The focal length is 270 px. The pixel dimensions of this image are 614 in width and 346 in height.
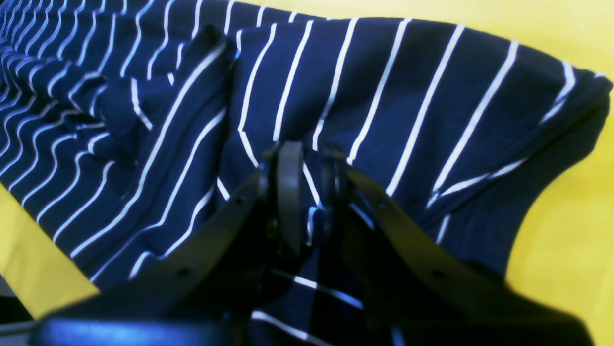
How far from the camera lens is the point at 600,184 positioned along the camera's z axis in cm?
13.8

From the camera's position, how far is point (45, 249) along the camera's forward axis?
228mm

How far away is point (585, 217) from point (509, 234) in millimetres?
57

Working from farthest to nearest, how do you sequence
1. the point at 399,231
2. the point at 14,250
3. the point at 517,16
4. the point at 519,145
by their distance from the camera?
the point at 14,250 → the point at 517,16 → the point at 519,145 → the point at 399,231

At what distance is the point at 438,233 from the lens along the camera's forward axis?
12.2 centimetres

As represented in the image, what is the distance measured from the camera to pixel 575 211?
0.454ft

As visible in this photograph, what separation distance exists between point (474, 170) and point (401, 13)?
0.413 feet

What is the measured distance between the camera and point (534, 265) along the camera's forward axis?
0.454 ft

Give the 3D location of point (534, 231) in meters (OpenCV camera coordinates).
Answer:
(0.120, 0.031, 0.141)

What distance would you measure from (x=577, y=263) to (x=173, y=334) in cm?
18.4

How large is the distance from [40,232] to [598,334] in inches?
15.25

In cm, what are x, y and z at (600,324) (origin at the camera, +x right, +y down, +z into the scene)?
(14.2, 7.3, 12.7)

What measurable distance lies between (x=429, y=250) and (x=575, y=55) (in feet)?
0.575

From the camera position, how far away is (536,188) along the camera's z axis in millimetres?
122

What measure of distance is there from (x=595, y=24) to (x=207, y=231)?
23.2 centimetres

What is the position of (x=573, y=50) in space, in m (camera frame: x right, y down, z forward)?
(0.153, -0.070, 0.152)

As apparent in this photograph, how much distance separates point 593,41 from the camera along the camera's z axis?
0.151m

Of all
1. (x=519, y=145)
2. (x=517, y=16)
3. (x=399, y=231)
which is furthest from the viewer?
(x=517, y=16)

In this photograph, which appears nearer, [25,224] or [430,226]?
[430,226]

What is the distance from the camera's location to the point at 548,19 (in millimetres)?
160

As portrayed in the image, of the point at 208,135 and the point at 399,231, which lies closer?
the point at 399,231

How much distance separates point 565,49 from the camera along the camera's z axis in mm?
154

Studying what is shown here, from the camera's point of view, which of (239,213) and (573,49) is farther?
(573,49)
